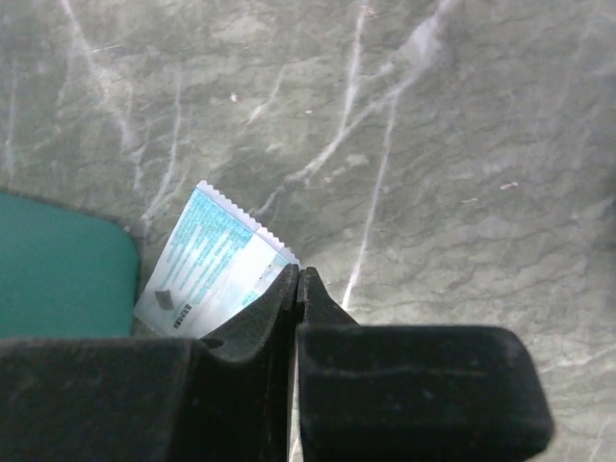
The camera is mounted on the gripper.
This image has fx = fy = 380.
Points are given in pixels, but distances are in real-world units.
range the point at [468, 293] to the point at [206, 388] ... 162 mm
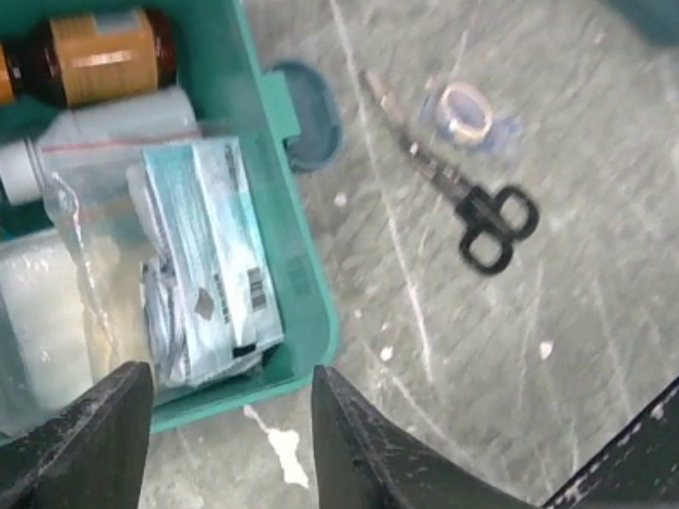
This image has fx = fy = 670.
range the point at [324, 290] to the point at [263, 345] ... 61 mm
